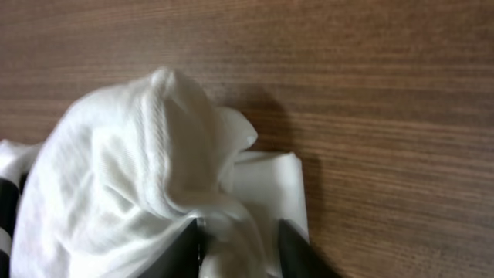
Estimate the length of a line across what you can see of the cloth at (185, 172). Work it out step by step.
Physical size ≈ 12.1 cm
Opposite edges: (30, 172), (300, 173)
Apparent size = √((300 - 30)² + (173 - 172)²) = 270 px
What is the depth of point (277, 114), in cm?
12.6
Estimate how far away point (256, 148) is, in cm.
12.9
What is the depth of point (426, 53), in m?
0.104
